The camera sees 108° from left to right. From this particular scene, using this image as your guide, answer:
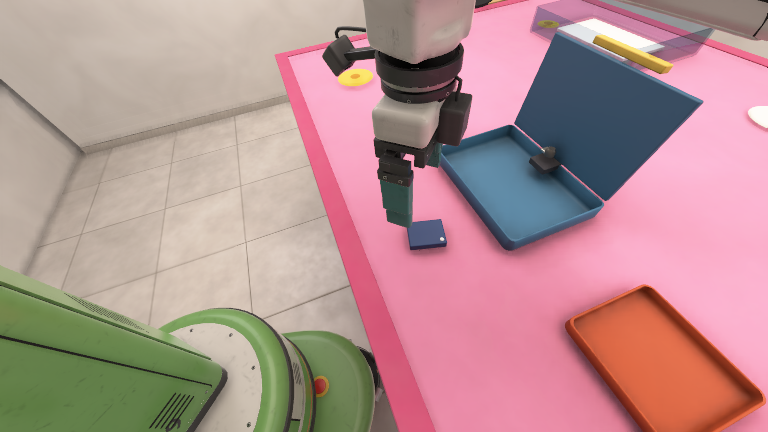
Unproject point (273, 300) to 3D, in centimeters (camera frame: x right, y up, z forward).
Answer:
(-44.9, -34.3, 114.5)

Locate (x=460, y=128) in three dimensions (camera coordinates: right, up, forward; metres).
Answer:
(0.065, 0.075, 0.241)

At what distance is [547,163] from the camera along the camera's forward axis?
0.459 m

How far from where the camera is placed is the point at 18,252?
1317 millimetres

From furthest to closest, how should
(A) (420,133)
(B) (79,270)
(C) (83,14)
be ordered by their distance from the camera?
(C) (83,14), (B) (79,270), (A) (420,133)

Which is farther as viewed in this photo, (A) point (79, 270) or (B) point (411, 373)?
(A) point (79, 270)

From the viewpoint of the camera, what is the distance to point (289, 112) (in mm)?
1982

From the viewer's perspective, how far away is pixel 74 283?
1.262m

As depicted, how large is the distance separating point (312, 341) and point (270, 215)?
2.670 feet

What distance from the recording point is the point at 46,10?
135.0cm

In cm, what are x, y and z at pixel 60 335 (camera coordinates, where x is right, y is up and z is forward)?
(-31.1, -11.5, 27.1)

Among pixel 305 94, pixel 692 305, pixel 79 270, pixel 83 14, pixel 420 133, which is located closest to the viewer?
pixel 420 133

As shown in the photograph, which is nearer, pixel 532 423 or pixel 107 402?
pixel 532 423

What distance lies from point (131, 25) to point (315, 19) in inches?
38.31

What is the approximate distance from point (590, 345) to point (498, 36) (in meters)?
0.855

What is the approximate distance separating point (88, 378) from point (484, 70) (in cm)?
89.2

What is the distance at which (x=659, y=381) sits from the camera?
29.5cm

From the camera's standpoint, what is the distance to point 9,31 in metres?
1.356

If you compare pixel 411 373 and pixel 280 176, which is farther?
pixel 280 176

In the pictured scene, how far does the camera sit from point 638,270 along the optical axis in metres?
0.373

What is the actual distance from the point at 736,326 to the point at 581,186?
0.227m

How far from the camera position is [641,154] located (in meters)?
0.349

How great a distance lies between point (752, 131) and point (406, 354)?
0.743 m
